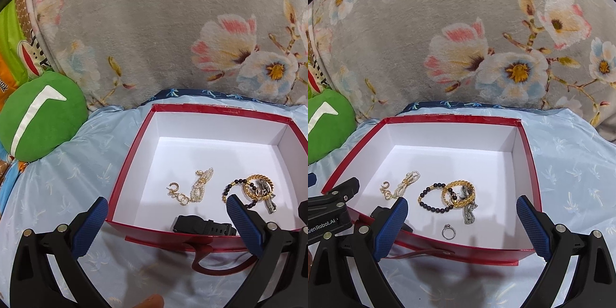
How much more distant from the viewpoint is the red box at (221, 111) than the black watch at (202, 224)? 9.4 cm
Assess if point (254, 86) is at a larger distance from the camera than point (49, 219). Yes
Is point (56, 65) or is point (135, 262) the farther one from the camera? Point (56, 65)
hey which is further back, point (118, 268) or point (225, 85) Point (225, 85)
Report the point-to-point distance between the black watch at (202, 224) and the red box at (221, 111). 21.8 cm
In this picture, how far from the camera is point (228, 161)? 27.5 cm
